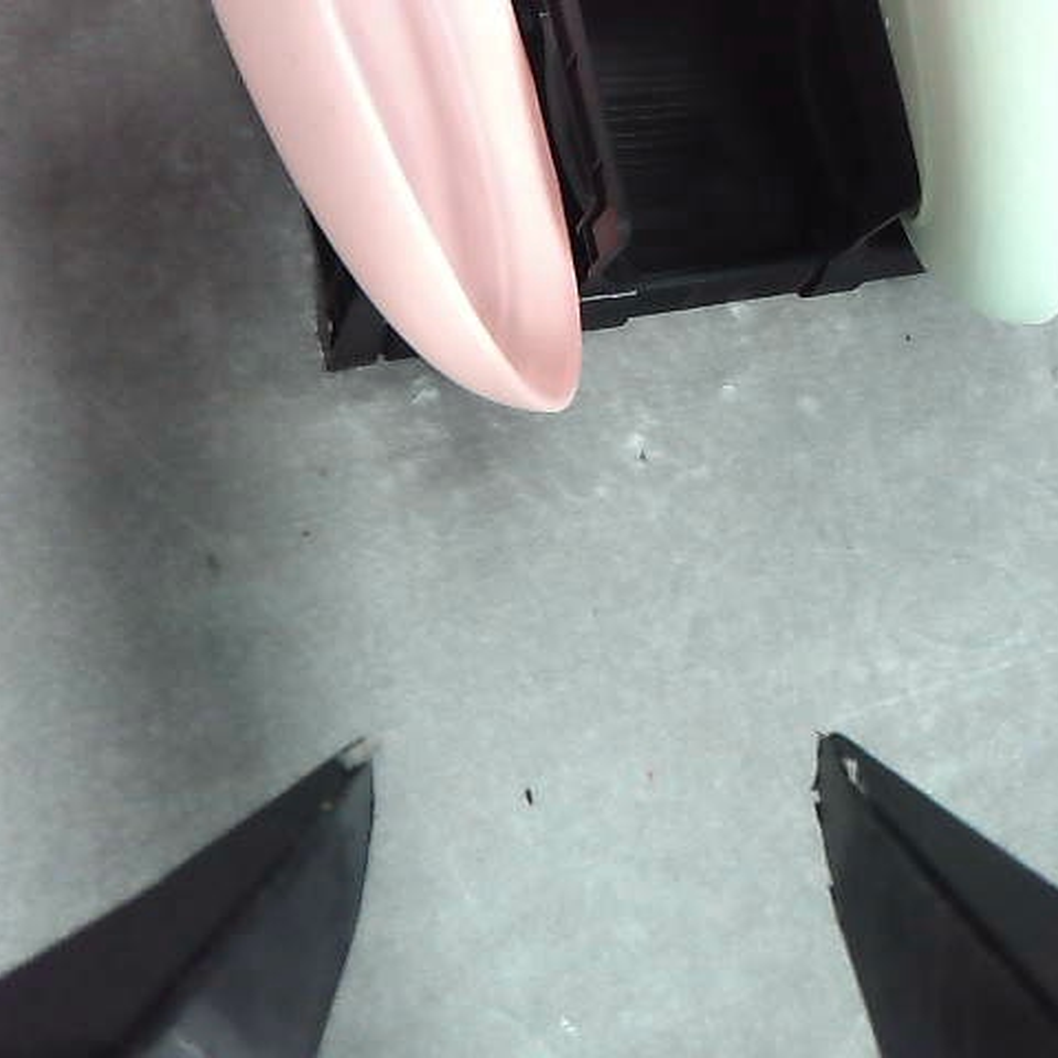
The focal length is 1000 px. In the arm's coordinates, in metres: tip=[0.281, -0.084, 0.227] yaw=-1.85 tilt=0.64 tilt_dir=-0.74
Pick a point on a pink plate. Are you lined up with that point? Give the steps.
Pink plate: at (422, 230)
Spot straight below the gripper: (399, 751)
Error right in the image ≈ -0.018 m (as if seen from straight overhead; perspective puts the point's pixel right of the landing spot)
Error up in the image ≈ 0.095 m
Image right, in the arm's axes = (cos(yaw), sin(yaw)) = (cos(-1.85), sin(-1.85)) = (-0.276, -0.961)
Image up, in the arm's axes = (-sin(yaw), cos(yaw)) = (0.961, -0.276)
Move = error right * image right + error up * image up = -0.018 * (-0.276, -0.961) + 0.095 * (0.961, -0.276) = (0.096, -0.009) m
New position = tip + move = (0.281, -0.084) + (0.096, -0.009) = (0.377, -0.093) m
Length of the move = sqrt(0.096^2 + (-0.009)^2) = 0.096 m
Lined up (within 0.02 m)? 0.096 >= 0.02, so no
